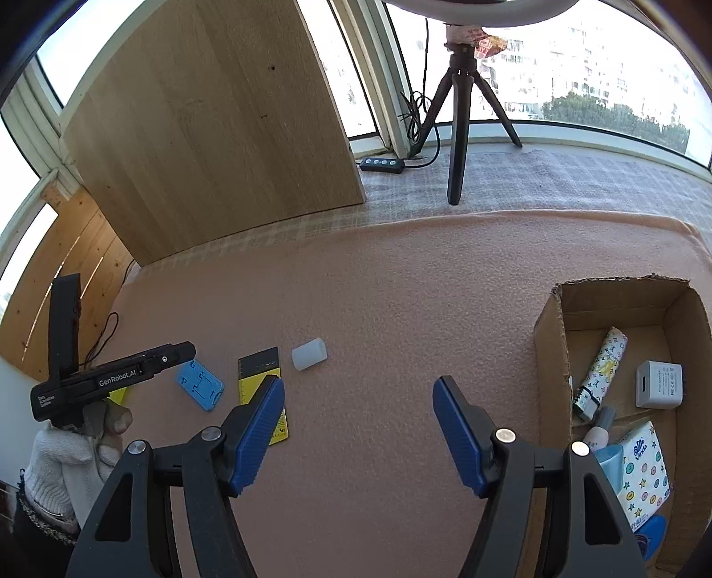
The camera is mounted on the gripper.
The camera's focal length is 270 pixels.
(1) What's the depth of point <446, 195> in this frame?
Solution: It's 30 cm away.
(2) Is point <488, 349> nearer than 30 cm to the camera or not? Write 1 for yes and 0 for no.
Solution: 1
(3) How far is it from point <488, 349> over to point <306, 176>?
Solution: About 29 cm apart.
